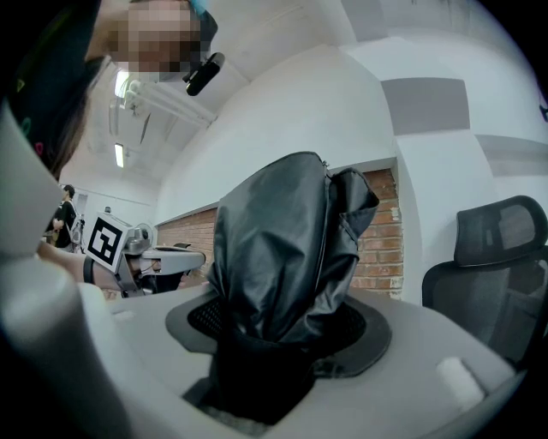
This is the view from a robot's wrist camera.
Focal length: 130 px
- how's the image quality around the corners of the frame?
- The corners are dark, with heavy fisheye vignetting.
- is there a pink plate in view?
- No, there's no pink plate in view.
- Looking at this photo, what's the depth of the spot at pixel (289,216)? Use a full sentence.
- From the viewpoint of this photo, the spot at pixel (289,216) is 75 mm away.
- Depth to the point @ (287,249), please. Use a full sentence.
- In camera coordinates, the point @ (287,249) has a depth of 73 mm.
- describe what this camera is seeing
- A wide-angle view of a shiny black leather-like item on a grey surface, with a mesh-back chair on the right, a black-and-white marker on the left and a person leaning in whose face is blurred out.
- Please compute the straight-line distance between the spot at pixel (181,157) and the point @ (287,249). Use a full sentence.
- The vector from the spot at pixel (181,157) to the point @ (287,249) has a length of 2997 mm.
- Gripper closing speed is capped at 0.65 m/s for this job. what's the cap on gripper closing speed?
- It's capped at 0.65 m/s.
